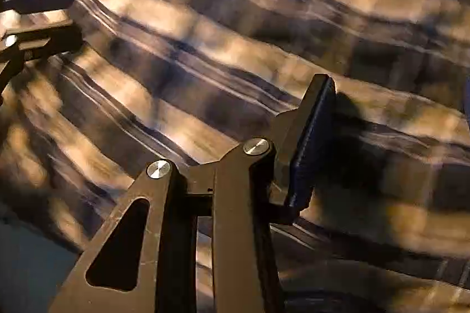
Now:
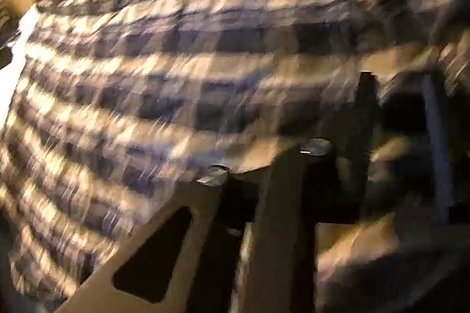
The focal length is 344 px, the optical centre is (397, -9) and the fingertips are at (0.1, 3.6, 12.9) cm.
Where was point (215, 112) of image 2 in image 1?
[385, 55]
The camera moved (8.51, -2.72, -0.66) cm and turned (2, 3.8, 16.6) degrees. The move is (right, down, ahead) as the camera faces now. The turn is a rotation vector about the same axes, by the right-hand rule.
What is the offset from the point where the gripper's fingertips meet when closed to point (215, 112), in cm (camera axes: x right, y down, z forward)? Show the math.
In image 1: (385, 55)
Lens distortion: too large to triangulate
Depth ≈ 13.5 cm
Right of the camera ≈ -8.4 cm
Down from the camera ≈ 5.6 cm
From the fingertips = (right, down, depth) − fingertips = (-8.4, 5.6, 13.5) − (0.1, 3.6, 12.9) = (-8.5, 2.0, 0.6) cm
Would closing now pinch that exact spot? no
